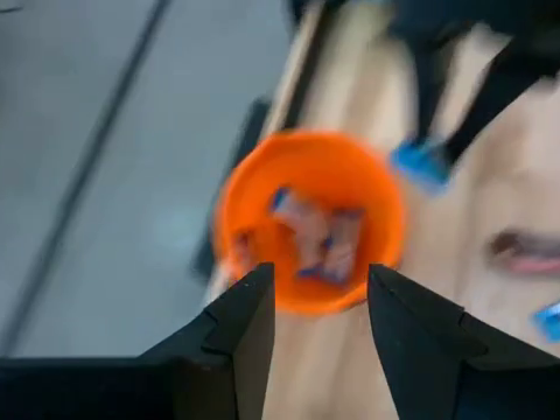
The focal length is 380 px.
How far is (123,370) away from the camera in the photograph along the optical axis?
0.115 ft

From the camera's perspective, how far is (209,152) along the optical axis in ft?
4.894

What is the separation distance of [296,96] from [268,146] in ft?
0.589

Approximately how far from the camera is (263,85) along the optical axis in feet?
4.966

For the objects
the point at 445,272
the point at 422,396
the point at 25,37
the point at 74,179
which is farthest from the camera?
the point at 25,37

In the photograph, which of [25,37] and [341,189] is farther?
[25,37]

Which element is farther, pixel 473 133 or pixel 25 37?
pixel 25 37

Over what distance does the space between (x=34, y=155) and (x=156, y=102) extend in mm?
615

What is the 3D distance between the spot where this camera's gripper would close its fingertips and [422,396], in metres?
0.043

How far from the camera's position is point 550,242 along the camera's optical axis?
0.389m

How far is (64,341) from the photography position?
143.5cm

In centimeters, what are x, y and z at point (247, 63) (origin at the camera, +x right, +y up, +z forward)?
(-13.1, 60.0, 155.6)

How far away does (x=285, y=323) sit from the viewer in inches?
17.61

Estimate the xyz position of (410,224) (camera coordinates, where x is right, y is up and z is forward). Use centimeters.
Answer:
(15.4, -1.7, 44.3)

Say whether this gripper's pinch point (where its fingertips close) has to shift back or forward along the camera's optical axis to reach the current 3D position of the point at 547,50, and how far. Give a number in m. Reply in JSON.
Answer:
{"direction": "forward", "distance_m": 0.040}

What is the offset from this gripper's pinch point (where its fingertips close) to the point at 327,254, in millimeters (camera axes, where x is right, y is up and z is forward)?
(43, -32, 331)

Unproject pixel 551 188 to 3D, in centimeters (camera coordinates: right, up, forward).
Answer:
(30.7, 2.4, 41.7)

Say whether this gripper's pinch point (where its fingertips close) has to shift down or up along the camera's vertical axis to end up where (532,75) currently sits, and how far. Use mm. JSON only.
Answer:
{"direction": "up", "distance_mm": 75}

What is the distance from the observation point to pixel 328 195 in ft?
1.449

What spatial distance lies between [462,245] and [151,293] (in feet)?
4.009

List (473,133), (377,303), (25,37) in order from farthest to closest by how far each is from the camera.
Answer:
(25,37) > (473,133) > (377,303)

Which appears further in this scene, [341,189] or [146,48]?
[146,48]

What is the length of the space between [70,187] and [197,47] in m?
0.804

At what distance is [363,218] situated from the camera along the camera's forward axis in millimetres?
435

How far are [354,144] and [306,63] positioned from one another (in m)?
0.228

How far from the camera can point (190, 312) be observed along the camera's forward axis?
4.422 feet

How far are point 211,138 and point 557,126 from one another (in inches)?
48.84
